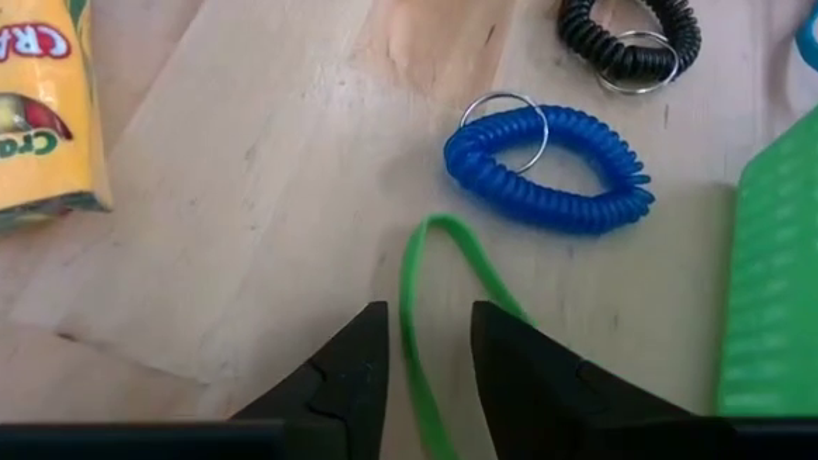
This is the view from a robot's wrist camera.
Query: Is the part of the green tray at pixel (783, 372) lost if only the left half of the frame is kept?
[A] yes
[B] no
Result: [A]
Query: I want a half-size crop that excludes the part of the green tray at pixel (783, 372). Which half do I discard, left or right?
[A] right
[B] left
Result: [A]
